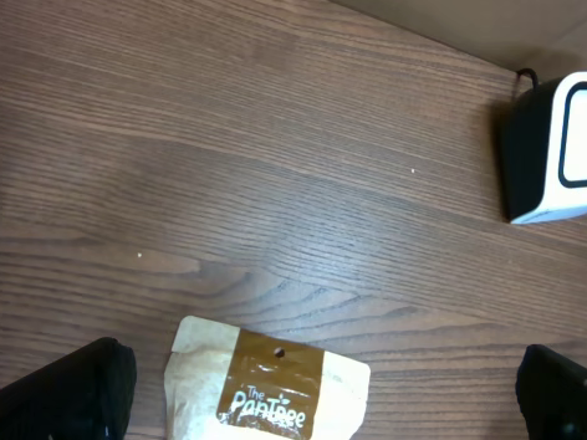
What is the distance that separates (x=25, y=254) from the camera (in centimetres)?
29.4

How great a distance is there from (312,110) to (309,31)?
73 mm

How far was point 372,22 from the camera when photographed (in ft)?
1.226

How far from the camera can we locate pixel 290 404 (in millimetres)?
287

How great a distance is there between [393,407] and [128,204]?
267 mm

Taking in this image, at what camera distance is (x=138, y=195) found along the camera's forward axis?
314 mm

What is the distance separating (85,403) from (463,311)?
33.6 centimetres

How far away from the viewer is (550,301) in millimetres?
373

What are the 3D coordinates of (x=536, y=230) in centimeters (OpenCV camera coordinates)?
(24.0, 1.1, 38.1)

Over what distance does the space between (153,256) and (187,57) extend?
163 millimetres

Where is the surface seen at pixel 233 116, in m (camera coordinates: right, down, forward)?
(-0.049, -0.085, 0.336)

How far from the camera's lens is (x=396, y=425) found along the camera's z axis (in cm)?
32.9

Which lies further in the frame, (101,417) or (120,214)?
(120,214)

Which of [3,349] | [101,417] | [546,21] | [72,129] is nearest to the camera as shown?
[101,417]

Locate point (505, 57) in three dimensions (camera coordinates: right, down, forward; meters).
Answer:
(0.213, -0.163, 0.388)

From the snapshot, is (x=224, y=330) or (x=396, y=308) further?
(x=396, y=308)

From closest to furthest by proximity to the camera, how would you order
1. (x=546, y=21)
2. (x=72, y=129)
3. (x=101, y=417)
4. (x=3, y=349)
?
(x=101, y=417) < (x=3, y=349) < (x=72, y=129) < (x=546, y=21)

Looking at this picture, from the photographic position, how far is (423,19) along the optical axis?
0.367 m

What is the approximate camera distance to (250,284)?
32.2cm

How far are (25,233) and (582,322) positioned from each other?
49.0cm

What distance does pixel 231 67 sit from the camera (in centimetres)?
34.1

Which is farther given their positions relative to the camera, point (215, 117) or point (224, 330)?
point (215, 117)

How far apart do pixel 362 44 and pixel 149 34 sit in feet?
0.601
